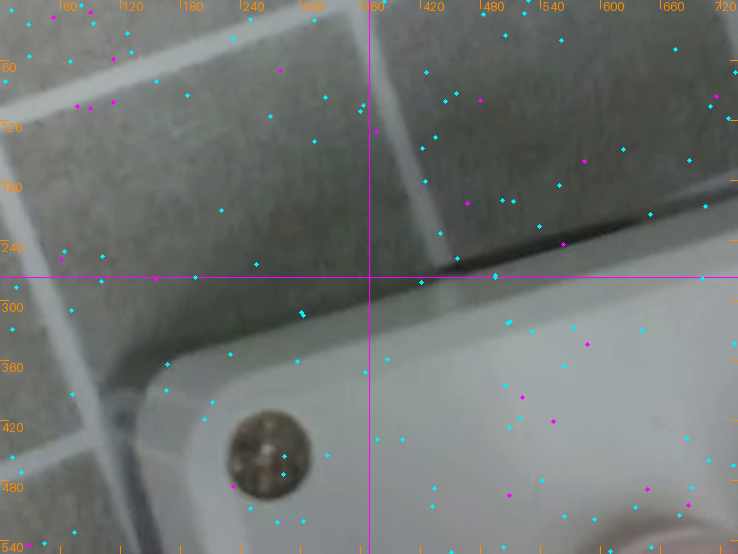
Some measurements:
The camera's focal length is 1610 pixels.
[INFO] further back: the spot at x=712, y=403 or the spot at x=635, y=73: the spot at x=635, y=73
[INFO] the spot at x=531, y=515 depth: 133 mm
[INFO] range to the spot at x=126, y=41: 193 mm
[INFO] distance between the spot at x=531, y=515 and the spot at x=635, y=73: 92 mm
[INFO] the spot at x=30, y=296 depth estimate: 189 mm
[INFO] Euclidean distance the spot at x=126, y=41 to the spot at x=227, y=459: 79 mm
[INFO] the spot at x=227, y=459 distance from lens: 129 mm
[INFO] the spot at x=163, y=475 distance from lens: 146 mm
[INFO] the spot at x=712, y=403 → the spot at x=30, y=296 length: 86 mm
